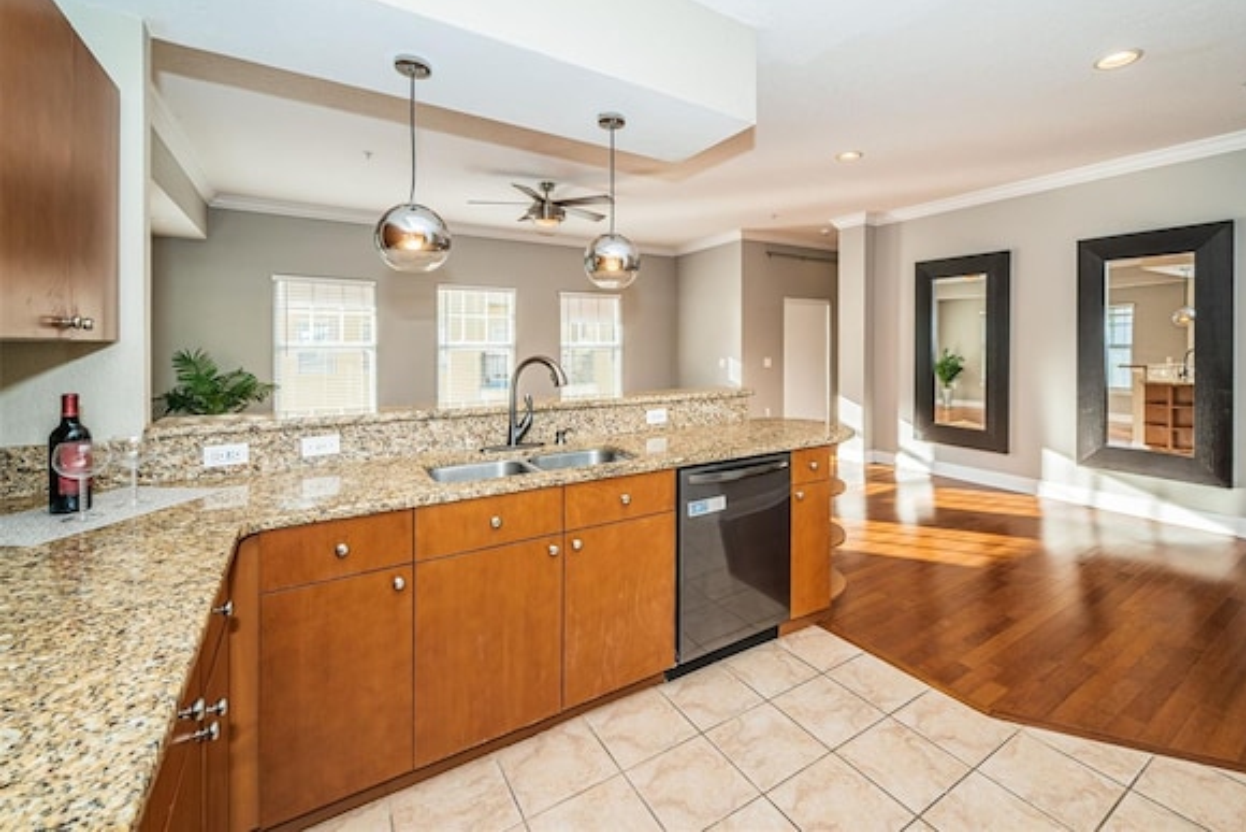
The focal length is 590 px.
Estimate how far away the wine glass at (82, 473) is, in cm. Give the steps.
Edges: (74, 441), (79, 516)
Actual span ~ 19.2 cm
Apparent span = sqrt((79 - 74)**2 + (516 - 441)**2) = 75 px
Distance = focal length * actual span / apparent span = 590 * 19.2 / 75 = 151.0 cm
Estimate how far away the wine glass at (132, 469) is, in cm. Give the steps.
Edges: (134, 435), (131, 508)
Actual span ~ 22.4 cm
Apparent span = sqrt((134 - 131)**2 + (508 - 435)**2) = 73 px
Distance = focal length * actual span / apparent span = 590 * 22.4 / 73 = 181.0 cm
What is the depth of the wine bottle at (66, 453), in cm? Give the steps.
Edges: (70, 392), (70, 513)
Actual span ~ 32.3 cm
Apparent span = 513 - 392 = 121 px
Distance = focal length * actual span / apparent span = 590 * 32.3 / 121 = 157.5 cm
